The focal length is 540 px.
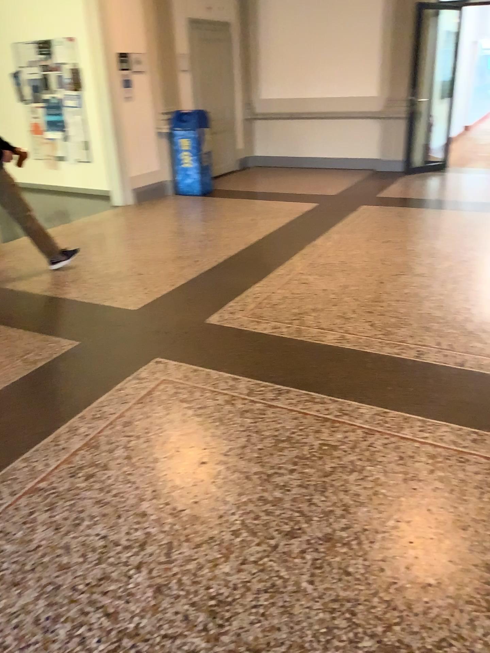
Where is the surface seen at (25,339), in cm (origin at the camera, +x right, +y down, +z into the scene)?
(-139, 13, 345)

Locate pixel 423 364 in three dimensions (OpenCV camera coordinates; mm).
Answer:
(965, 244, 2912)

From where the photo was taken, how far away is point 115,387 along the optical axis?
282 cm

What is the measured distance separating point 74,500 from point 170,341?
4.42ft

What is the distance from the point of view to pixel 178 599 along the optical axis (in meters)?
1.66

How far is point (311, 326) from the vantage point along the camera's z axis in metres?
3.41

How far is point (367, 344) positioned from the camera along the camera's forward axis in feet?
10.4

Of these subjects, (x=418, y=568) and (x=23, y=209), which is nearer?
(x=418, y=568)

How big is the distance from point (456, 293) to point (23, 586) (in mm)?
3223

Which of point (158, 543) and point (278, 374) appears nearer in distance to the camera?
point (158, 543)

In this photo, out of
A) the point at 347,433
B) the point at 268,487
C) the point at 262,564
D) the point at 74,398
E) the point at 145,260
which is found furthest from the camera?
the point at 145,260

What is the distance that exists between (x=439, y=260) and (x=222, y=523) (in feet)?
10.9

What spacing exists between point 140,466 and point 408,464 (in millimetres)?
1091

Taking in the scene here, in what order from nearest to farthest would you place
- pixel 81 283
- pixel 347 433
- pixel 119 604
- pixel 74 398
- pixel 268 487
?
pixel 119 604 → pixel 268 487 → pixel 347 433 → pixel 74 398 → pixel 81 283

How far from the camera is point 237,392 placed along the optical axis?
8.97ft

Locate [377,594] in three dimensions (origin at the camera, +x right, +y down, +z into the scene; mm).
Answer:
(406, 836, 1648)

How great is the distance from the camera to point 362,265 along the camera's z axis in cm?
449

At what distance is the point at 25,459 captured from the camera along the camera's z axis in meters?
2.30

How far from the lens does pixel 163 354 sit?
3.13m

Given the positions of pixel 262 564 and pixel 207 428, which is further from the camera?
pixel 207 428

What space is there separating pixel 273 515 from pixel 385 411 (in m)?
0.85

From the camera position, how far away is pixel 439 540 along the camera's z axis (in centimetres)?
183

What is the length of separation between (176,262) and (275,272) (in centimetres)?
92
